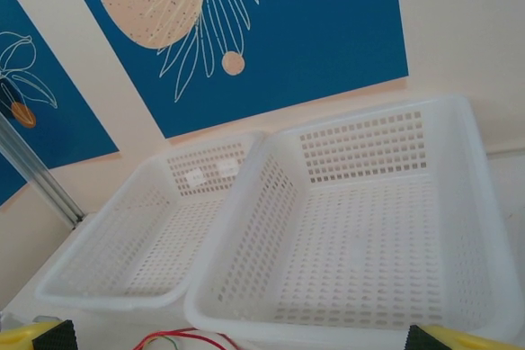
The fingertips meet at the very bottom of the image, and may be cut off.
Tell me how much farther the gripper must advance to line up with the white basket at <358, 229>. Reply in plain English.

About 0.329m, forward only.

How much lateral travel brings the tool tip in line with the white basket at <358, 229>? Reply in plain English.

I'd say 0.153m to the right.

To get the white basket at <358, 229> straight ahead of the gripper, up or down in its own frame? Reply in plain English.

It's down in the gripper's frame.

